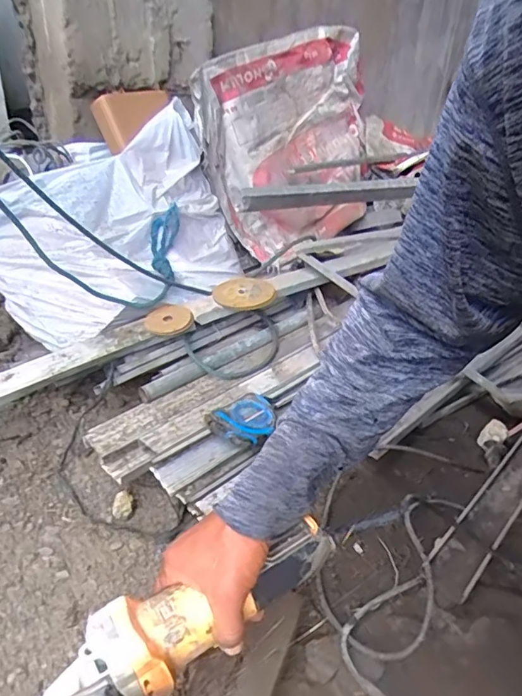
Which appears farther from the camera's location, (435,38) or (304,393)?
(435,38)

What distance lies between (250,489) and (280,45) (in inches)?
37.62

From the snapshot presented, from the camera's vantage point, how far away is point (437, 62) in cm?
147.1

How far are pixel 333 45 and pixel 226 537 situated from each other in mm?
1103

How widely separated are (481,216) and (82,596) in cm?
56.4

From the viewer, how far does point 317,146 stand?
1176 mm

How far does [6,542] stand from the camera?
0.630m

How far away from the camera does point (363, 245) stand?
974 mm

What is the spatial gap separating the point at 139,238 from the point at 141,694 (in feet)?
2.073

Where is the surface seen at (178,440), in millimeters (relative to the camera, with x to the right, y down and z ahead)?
(-109, 122, 662)

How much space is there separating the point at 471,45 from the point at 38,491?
0.694 m

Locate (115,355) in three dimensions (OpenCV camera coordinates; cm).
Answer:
(-22.1, 1.2, 76.5)

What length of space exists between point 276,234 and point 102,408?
0.587 meters

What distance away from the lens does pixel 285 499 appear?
0.426 metres

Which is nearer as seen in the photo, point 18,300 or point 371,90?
point 18,300

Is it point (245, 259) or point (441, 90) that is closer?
point (245, 259)

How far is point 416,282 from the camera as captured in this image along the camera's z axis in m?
0.382

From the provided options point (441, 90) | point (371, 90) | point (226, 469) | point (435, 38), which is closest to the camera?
point (226, 469)

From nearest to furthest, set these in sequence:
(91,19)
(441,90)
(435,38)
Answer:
(91,19), (435,38), (441,90)

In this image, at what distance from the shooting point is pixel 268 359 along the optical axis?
84.3 cm

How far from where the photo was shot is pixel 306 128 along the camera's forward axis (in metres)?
1.146

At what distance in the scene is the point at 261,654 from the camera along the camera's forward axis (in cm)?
47.1

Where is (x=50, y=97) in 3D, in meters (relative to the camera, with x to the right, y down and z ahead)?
(-0.344, -0.411, 0.821)
